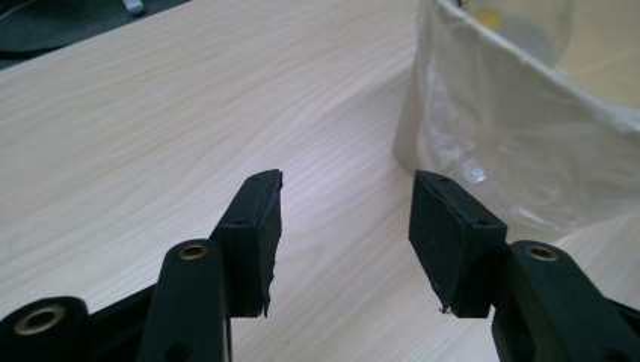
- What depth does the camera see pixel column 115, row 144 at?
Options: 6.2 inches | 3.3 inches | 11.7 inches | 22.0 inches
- 11.7 inches
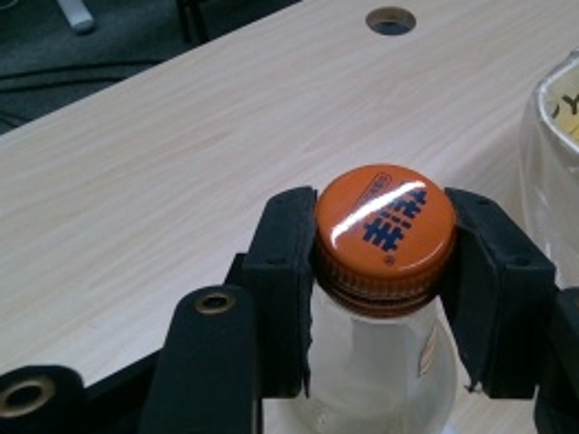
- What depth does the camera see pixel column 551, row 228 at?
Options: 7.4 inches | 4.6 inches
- 7.4 inches
